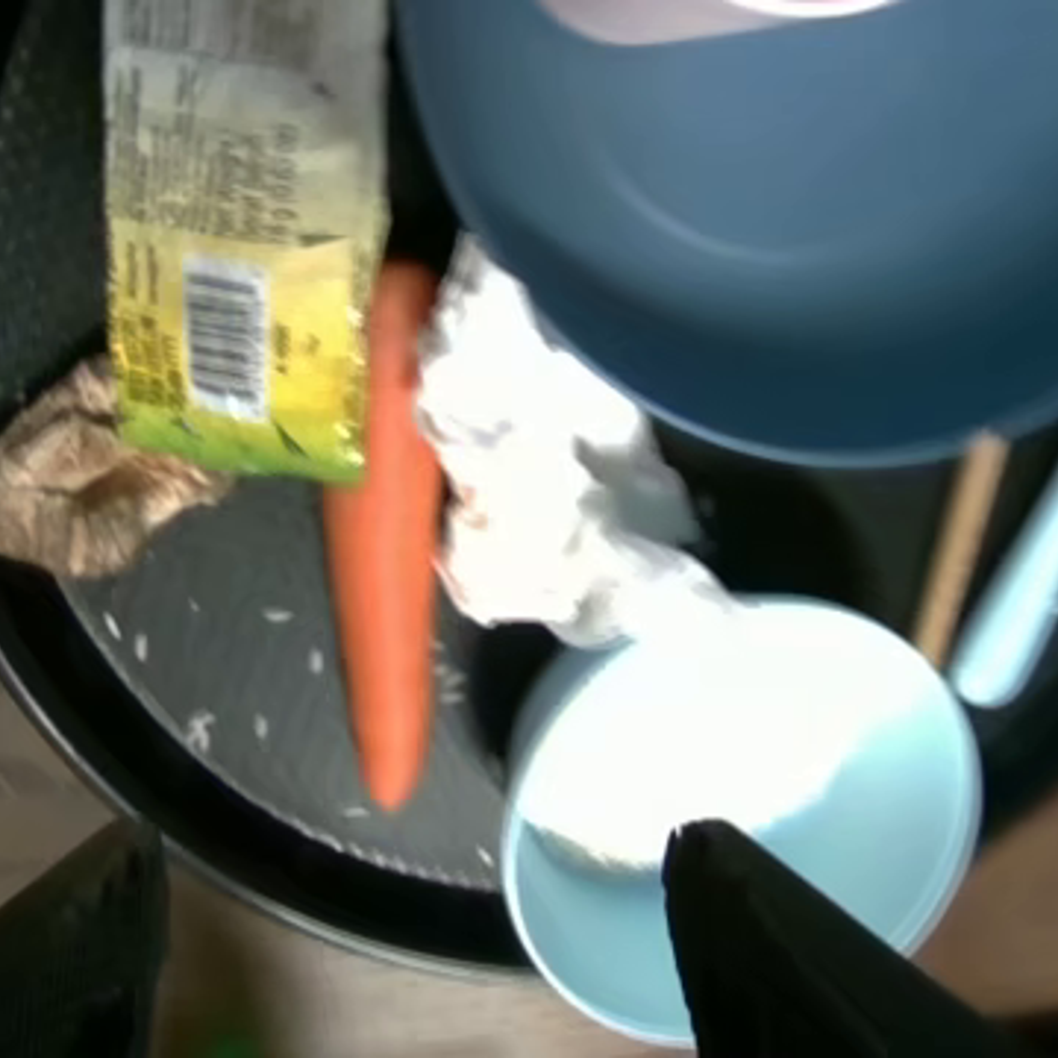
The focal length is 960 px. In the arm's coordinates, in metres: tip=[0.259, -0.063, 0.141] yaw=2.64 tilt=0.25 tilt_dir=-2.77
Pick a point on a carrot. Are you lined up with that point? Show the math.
Carrot: pixel (380, 512)
Going straight down, the gripper lands at: (329, 529)
Gap right in the picture ≈ 0.011 m
Gap up in the picture ≈ 0.005 m
Picture right, in the arm's axes = (cos(yaw), sin(yaw)) = (cos(2.64), sin(2.64)) = (-0.877, 0.481)
Picture up, in the arm's axes = (-sin(yaw), cos(yaw)) = (-0.481, -0.877)
Move = gap right * picture right + gap up * picture up = 0.011 * (-0.877, 0.481) + 0.005 * (-0.481, -0.877) = (-0.012, 0.001) m
Goal = tip + move = (0.259, -0.063) + (-0.012, 0.001) = (0.247, -0.062) m
Length of the move = sqrt((-0.012)^2 + 0.001^2) = 0.012 m
Lined up (within 0.02 m)? 0.012 < 0.02, so yes
